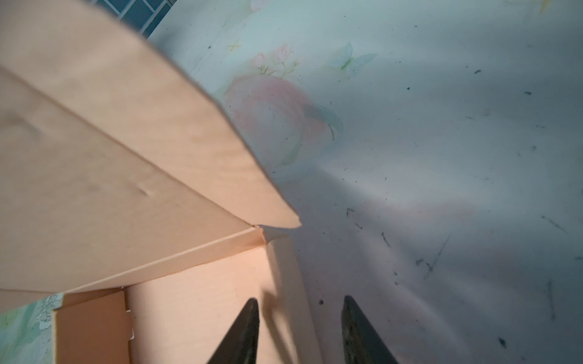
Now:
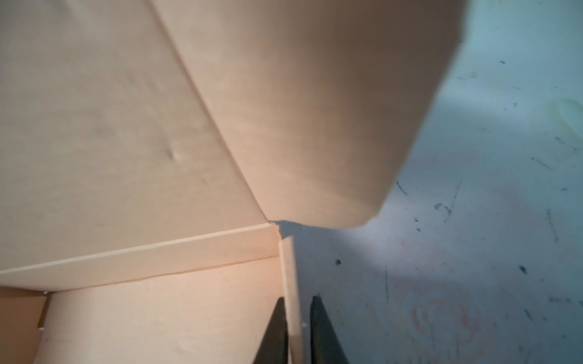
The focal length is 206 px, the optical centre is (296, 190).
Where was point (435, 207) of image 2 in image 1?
[417, 262]
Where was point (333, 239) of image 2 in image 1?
[320, 282]
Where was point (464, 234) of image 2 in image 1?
[443, 294]
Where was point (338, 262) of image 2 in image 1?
[321, 302]
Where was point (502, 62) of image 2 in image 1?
[527, 93]
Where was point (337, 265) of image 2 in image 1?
[320, 305]
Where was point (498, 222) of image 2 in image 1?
[483, 285]
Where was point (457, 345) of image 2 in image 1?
out of view
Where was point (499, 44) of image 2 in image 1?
[528, 69]
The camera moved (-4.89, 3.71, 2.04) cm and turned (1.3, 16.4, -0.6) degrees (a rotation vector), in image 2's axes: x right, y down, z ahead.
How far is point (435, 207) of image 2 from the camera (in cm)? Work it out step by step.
In image 1: (417, 262)
Lens distortion: small
Corrected for the turn = (417, 262) rotated by (-1.3, -16.4, 0.6) degrees = (347, 260)
Shift in x = 347 - 435 = -88 px
Pixels from centre = 347 - 296 = 51 px
Depth = (focal length * move right - pixels from centre * move ahead) / shift = (206 * (-4.89) - 51 * 2.04) / (-88) = (-1007.34 - 104.04) / (-88) = -1111.38 / (-88) = 12.6 cm
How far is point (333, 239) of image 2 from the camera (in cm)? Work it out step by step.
In image 1: (320, 282)
Lens distortion: small, but non-square pixels can throw off triangulation
Depth ≈ 12.5 cm
